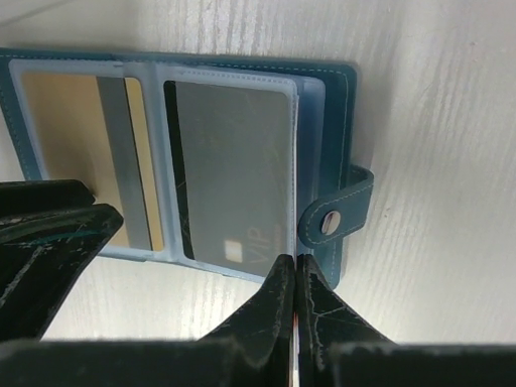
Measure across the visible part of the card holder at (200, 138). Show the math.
Real span ≈ 16.6 cm
Edges: (18, 157), (371, 175)
Apparent span = sqrt((371 - 18)^2 + (175 - 157)^2) = 353 px
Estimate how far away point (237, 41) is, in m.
0.17
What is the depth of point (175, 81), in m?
0.17
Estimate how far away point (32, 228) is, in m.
0.16
